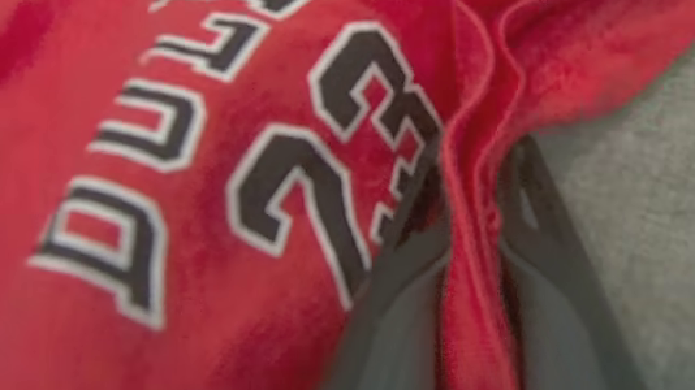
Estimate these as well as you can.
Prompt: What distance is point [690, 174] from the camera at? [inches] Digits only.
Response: 3.5

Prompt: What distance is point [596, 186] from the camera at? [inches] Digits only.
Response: 3.7

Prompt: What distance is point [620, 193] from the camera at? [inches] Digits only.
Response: 3.6

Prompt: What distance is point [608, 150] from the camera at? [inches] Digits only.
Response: 3.7

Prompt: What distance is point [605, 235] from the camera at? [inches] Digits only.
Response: 3.6

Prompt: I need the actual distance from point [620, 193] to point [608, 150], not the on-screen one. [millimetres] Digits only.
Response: 7

